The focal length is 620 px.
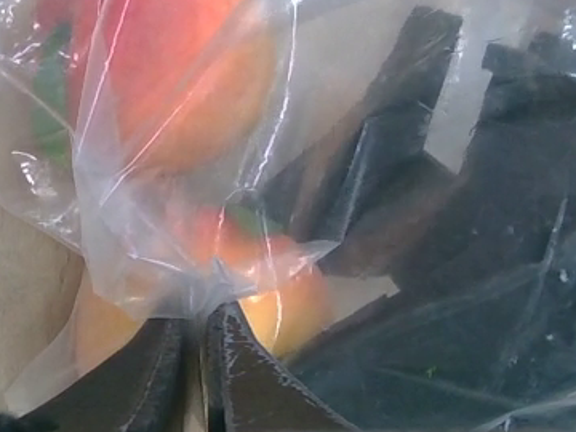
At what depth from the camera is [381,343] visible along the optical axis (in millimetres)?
144

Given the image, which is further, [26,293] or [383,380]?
[26,293]

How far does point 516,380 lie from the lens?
0.475ft

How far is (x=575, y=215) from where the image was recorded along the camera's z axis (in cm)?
13.9

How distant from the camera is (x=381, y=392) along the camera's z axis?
0.14 metres

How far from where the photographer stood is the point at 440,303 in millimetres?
142

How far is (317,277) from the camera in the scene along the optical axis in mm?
148

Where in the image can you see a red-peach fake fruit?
[170,42]

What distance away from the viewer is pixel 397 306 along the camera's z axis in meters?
0.14

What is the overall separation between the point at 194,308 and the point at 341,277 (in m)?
0.04

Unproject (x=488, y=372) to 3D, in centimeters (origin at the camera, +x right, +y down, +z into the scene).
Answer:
(4.5, 3.5, 14.4)

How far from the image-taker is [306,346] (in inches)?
5.73

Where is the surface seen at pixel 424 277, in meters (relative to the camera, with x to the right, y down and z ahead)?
(0.031, 0.014, 0.144)

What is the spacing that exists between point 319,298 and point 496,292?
0.04 metres

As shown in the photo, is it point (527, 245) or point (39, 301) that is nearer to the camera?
point (527, 245)

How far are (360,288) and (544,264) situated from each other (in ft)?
0.13

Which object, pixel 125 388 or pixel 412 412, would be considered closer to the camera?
pixel 125 388

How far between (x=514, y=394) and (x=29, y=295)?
135 millimetres
